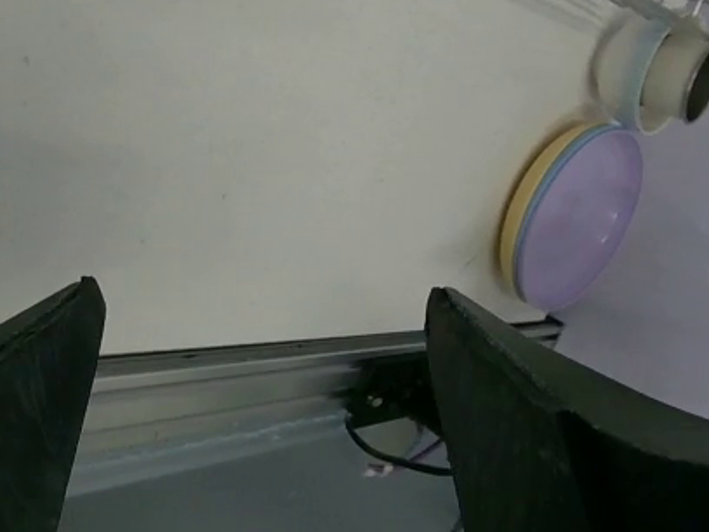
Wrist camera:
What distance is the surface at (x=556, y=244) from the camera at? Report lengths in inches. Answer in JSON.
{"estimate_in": 28.9}

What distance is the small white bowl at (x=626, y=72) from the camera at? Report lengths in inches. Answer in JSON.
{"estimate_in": 24.5}

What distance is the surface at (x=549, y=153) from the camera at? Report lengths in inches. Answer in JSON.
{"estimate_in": 25.7}

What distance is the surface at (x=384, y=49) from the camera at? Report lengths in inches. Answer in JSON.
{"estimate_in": 18.1}

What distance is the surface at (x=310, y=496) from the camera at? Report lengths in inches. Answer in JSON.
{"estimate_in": 25.8}

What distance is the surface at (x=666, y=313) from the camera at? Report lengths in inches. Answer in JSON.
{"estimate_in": 32.6}

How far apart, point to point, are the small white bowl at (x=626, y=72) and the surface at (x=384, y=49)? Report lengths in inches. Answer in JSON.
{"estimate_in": 10.9}

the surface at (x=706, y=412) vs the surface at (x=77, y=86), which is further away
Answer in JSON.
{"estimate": "surface at (x=706, y=412)"}

